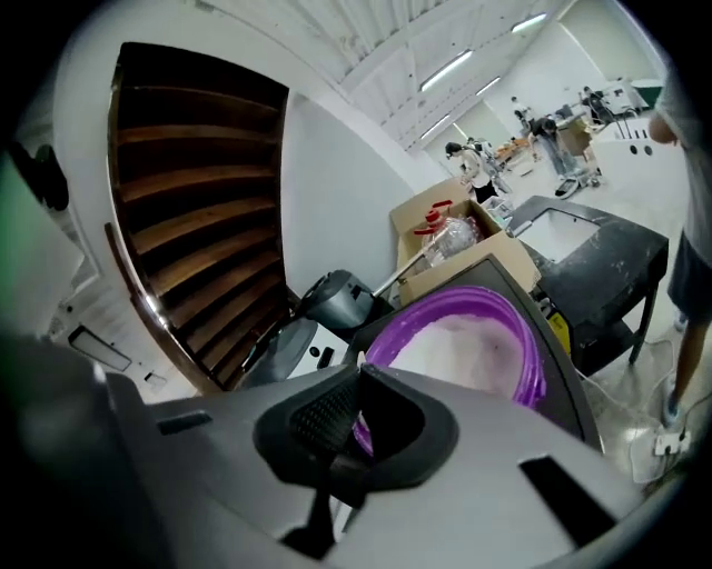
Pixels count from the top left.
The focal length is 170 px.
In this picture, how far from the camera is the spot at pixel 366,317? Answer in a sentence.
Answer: Measured from the camera, the spot at pixel 366,317 is 123.2 centimeters away.
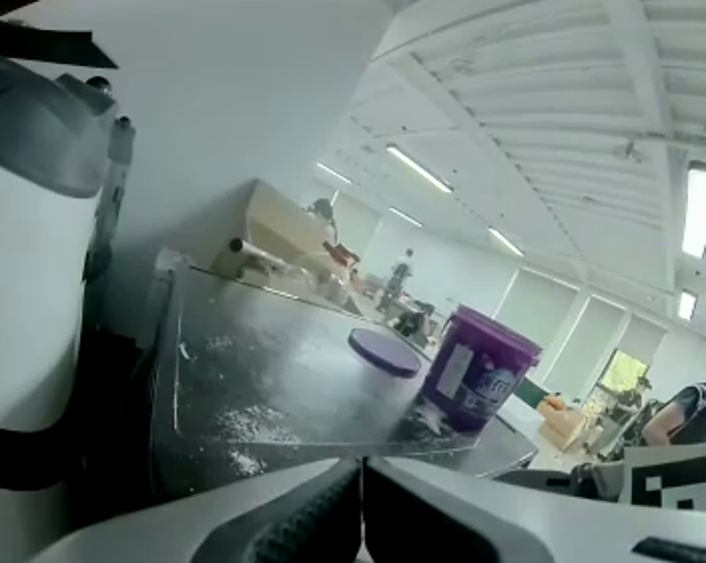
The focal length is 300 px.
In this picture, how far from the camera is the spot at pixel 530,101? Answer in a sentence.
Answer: Measured from the camera, the spot at pixel 530,101 is 199.4 centimeters away.
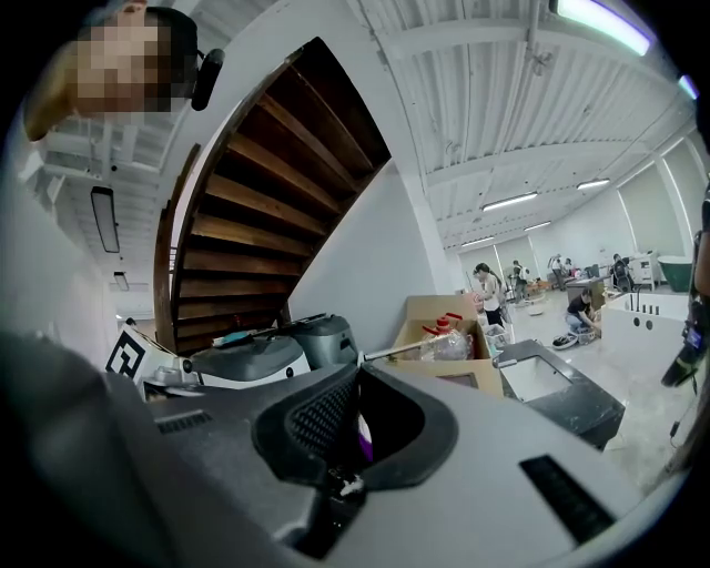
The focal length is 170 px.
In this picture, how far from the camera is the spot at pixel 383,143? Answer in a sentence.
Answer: Measured from the camera, the spot at pixel 383,143 is 130.9 centimeters away.
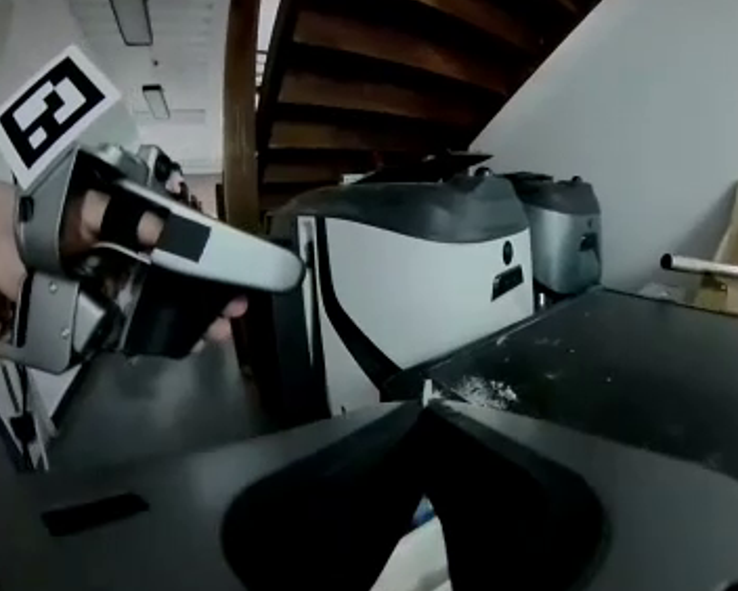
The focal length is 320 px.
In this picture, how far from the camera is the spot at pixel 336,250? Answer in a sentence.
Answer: Measured from the camera, the spot at pixel 336,250 is 63.3 centimeters away.
